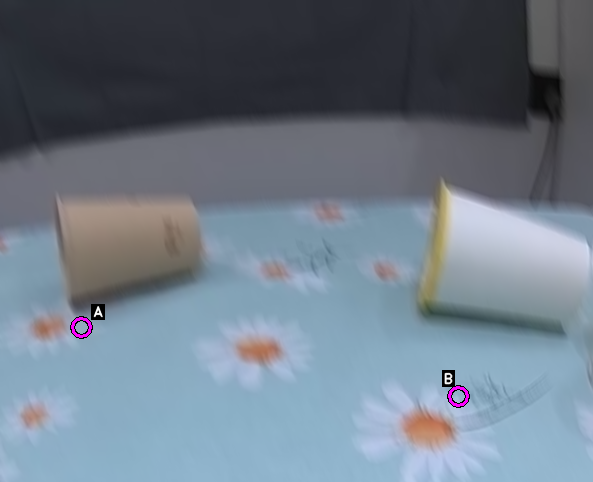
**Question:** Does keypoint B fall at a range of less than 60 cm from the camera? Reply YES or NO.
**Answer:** YES.

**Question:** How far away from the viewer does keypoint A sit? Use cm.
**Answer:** 31.2 cm.

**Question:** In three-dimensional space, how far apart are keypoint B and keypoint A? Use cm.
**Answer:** 21.5 cm.

